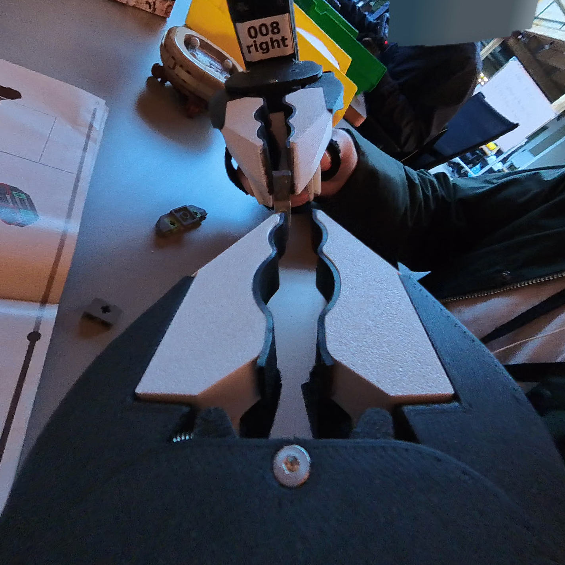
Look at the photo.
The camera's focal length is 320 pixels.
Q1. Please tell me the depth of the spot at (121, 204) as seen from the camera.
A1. It's 23.1 centimeters away.

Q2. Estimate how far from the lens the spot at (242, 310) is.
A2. The camera is 8.6 centimeters from the spot at (242, 310).

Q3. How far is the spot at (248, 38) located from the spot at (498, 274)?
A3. It comes to 33.8 centimeters.

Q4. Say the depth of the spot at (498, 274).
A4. It's roughly 33.9 centimeters from the lens.

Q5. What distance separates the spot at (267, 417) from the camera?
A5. That's 21.6 centimeters.

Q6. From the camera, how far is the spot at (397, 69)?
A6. 96.1 centimeters from the camera.

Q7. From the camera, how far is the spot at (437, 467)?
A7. 5.2 centimeters, roughly.

